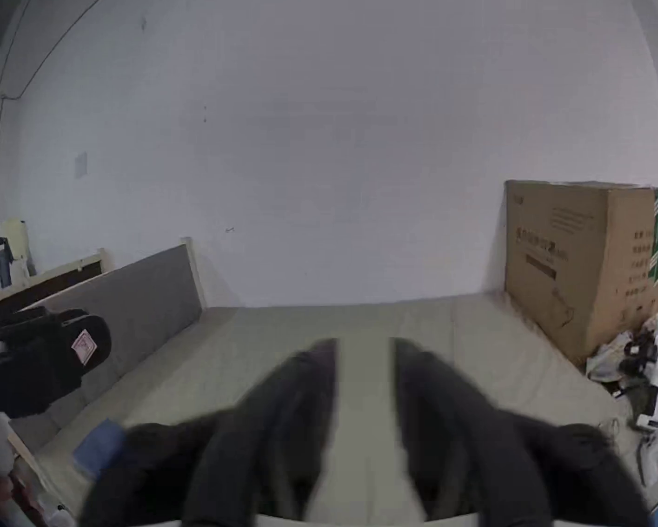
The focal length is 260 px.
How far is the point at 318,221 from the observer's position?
3.655 feet

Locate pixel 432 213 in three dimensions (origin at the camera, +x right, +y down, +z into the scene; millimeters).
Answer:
(426, -203, 1015)

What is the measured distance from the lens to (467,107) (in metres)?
0.842

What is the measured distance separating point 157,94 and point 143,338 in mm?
1235

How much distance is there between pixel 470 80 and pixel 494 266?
2.727 feet

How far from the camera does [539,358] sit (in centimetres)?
57.5

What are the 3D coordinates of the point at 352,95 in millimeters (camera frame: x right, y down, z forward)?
(80, -679, 922)

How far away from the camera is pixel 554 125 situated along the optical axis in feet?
2.505

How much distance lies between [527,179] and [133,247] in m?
2.177

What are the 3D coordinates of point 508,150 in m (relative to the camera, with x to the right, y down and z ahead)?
(0.751, -0.466, 0.860)

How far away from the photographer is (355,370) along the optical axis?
2.441 ft

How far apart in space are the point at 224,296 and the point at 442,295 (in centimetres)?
107.9

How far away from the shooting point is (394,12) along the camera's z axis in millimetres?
758

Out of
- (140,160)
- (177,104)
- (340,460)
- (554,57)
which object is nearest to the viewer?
(340,460)

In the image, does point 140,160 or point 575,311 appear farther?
point 140,160

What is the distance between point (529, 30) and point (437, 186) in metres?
0.942

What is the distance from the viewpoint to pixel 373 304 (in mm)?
1147

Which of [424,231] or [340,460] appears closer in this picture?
[340,460]

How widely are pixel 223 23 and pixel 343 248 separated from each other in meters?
1.308

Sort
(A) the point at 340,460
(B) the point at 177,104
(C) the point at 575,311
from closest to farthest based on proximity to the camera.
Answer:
(A) the point at 340,460 < (C) the point at 575,311 < (B) the point at 177,104

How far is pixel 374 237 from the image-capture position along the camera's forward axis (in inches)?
42.90

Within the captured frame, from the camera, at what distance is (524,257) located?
0.828m

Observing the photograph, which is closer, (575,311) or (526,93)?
(575,311)
